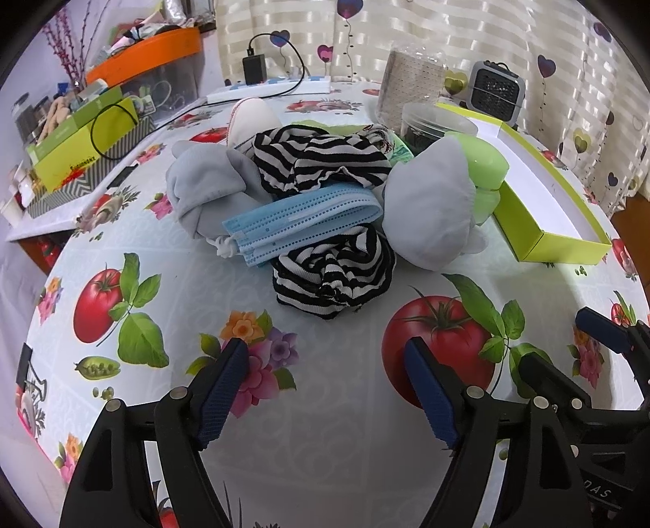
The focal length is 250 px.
1. What is the depth value of the point at 272,120? (Unit: cm) Tell me briefly.
Roughly 18.5 centimeters.
2. I need to know: is the point at 218,330 nearer the camera than the point at 159,91 is? (Y/N)
Y
3. Estimate depth: the point at 165,460. (Unit: cm) Tell me briefly.
Somewhere near 4.2 centimeters.
4. The point at 184,208: less than 5.2 centimeters from camera? (Y/N)
N
